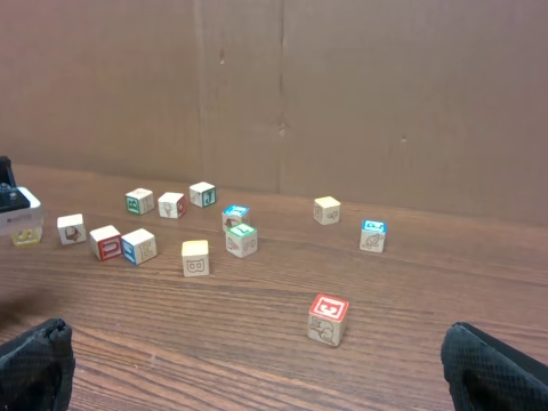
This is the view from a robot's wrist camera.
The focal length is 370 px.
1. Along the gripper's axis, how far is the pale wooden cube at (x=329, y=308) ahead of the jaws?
0.194 metres along the approach axis.
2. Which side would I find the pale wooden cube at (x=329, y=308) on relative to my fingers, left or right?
Confirmed: right.
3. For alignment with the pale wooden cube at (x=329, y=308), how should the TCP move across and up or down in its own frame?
Shift 0.056 metres to the right and 0.154 metres down.
